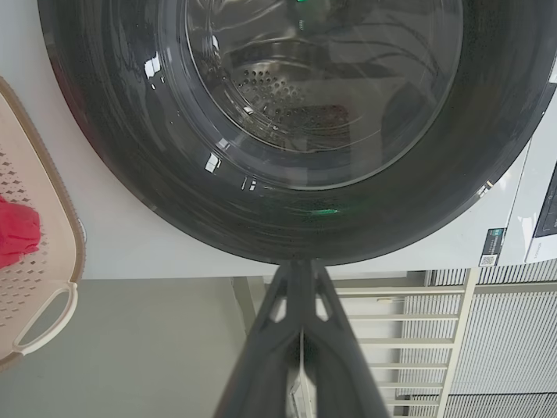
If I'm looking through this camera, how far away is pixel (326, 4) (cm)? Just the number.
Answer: 37.9
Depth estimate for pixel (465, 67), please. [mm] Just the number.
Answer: 356
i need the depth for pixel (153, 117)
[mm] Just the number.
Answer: 404
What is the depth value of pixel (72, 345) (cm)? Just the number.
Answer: 67.5
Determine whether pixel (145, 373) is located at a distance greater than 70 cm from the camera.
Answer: yes
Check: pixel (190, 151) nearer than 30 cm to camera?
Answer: no
